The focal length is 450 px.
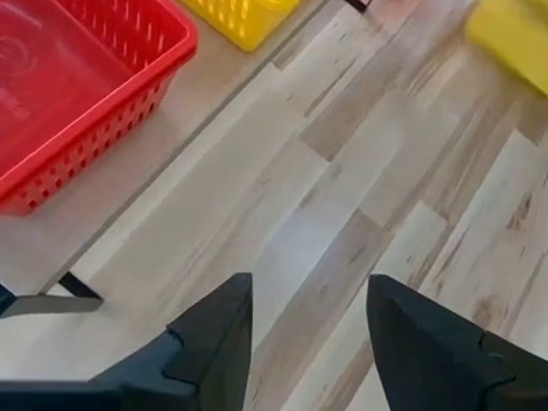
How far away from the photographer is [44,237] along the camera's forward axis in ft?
0.676

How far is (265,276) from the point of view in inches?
14.75

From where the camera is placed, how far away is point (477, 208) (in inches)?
17.34

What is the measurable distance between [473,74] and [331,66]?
166 millimetres

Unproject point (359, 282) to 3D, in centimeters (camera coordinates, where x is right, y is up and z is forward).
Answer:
(7.5, -6.8, 39.1)

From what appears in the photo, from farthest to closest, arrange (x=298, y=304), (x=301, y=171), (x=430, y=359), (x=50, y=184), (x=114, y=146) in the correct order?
1. (x=301, y=171)
2. (x=298, y=304)
3. (x=114, y=146)
4. (x=50, y=184)
5. (x=430, y=359)

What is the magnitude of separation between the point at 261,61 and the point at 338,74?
20.9 cm

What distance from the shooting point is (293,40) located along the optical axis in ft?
1.477

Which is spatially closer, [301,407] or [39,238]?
[39,238]

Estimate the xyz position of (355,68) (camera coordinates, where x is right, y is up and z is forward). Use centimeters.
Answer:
(8.3, 14.0, 45.7)

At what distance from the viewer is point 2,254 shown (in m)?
0.199

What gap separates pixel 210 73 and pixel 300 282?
0.654 feet

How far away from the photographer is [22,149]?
0.212 m

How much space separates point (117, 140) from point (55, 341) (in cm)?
18.6

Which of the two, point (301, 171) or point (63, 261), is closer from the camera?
point (63, 261)

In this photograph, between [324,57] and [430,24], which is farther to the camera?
[430,24]

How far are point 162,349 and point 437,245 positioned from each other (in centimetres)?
39.2

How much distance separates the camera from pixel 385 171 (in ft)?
1.409

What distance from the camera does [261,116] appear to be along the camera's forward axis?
417 mm

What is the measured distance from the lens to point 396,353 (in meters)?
0.086

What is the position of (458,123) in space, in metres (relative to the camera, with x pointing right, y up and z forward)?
(0.193, 0.086, 0.466)

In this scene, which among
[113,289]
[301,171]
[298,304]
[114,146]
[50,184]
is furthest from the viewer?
[301,171]
